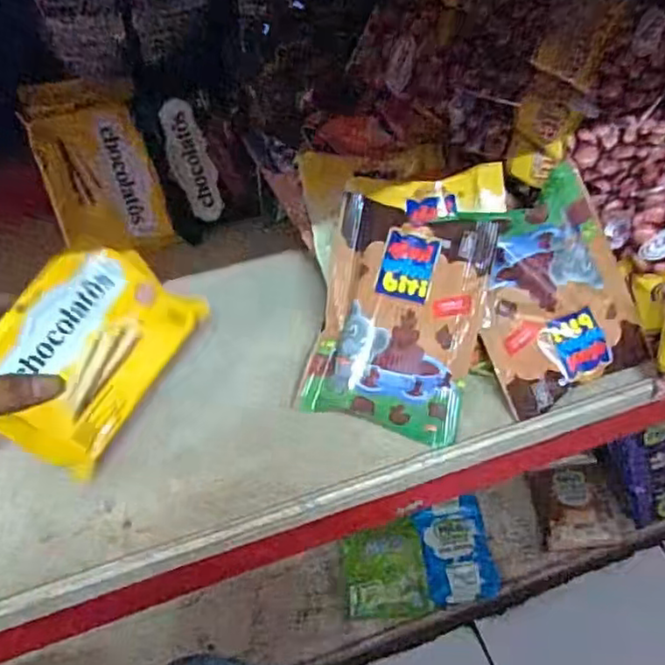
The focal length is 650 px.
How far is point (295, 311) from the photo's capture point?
1.735 ft

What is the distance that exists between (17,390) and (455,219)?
295 mm

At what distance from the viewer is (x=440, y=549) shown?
796 millimetres

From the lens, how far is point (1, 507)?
43.0 centimetres

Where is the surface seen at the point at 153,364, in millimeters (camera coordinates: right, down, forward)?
(-116, 21, 430)

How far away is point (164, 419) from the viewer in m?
0.469

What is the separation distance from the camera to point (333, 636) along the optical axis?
781mm

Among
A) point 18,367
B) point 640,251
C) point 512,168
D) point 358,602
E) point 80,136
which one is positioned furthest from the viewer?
point 358,602

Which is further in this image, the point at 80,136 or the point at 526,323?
the point at 80,136

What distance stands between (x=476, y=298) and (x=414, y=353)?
0.057m

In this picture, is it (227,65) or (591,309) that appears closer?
(591,309)

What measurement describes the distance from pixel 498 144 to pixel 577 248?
0.106 metres

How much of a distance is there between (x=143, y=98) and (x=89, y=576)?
1.215 ft

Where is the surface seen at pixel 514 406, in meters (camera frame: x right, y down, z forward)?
(0.130, 0.053, 0.452)

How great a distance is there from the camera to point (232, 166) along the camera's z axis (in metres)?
0.577

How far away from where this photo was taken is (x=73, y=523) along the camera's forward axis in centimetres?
42.1

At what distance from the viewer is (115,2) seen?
1.863 feet

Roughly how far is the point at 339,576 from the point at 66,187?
0.542 metres

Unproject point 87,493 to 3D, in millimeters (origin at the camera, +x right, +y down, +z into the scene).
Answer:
(-159, 105, 431)

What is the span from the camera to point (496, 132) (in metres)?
0.484

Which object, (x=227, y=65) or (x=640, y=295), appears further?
(x=227, y=65)

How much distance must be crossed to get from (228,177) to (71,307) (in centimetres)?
22.3

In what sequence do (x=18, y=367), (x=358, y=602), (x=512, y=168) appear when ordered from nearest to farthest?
1. (x=18, y=367)
2. (x=512, y=168)
3. (x=358, y=602)
